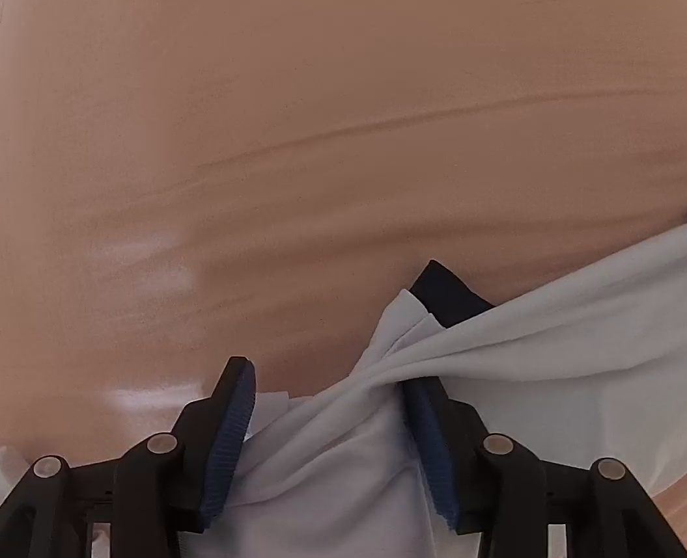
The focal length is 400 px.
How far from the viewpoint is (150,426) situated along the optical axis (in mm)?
135

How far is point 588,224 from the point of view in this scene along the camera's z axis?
0.464ft

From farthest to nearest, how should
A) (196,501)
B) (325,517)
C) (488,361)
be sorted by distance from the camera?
(488,361)
(325,517)
(196,501)

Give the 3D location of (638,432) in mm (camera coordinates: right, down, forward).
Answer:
(135, 72, 137)

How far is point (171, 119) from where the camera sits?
142mm

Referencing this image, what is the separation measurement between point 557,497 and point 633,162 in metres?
0.154

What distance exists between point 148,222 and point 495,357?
0.442ft

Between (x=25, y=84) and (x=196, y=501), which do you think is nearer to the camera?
(x=196, y=501)

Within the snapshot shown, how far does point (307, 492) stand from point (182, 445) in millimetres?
43

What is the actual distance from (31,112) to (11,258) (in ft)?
0.242

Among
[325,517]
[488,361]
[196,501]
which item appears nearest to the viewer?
[196,501]

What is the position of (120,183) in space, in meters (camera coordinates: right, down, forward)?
(-0.090, -0.038, 0.140)

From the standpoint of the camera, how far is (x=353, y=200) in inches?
5.56

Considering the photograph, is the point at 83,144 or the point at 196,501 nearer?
the point at 196,501

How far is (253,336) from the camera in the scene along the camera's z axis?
13.8cm

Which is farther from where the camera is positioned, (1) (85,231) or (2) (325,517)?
(1) (85,231)

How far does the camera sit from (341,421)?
0.107m

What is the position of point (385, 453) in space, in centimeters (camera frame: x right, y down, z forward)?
(1.2, 5.0, 10.7)

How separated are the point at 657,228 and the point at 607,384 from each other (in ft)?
0.245

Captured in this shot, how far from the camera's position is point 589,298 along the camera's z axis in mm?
130

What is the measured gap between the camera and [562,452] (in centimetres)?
13.4

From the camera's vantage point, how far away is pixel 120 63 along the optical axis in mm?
143

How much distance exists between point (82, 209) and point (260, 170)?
0.259 ft
